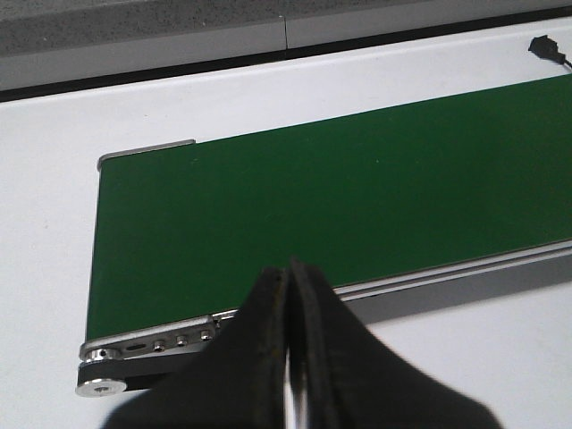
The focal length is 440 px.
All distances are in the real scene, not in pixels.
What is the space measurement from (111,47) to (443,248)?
16.30 inches

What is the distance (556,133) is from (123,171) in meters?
0.339

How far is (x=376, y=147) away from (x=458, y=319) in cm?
14.4

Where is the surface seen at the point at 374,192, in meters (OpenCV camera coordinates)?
(0.064, -0.002, 0.320)

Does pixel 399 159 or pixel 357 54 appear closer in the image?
pixel 399 159

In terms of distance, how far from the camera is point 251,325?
7.8 cm

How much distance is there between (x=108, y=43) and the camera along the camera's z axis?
0.487 m

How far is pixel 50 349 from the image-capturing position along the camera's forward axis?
33.4cm

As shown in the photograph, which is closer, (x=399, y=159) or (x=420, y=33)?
(x=399, y=159)

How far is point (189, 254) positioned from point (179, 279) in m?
0.019

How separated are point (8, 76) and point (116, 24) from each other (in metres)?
0.146

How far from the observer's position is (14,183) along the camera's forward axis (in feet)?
1.429

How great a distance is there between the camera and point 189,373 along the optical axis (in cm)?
6.1

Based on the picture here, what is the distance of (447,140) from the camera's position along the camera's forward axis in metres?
0.346

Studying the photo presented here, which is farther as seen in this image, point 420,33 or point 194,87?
point 420,33

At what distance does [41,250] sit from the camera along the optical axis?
1.268 feet

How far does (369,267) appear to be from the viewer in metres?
0.283

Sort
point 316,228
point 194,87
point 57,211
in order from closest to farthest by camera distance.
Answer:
1. point 316,228
2. point 57,211
3. point 194,87

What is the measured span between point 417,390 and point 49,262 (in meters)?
0.391

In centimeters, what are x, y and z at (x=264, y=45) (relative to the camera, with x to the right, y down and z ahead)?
(-2.6, -17.9, 52.8)

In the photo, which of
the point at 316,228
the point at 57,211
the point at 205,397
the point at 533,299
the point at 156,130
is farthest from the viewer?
the point at 156,130

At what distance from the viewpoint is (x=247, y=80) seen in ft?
1.695

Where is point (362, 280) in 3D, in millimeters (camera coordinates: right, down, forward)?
(48, 54, 278)
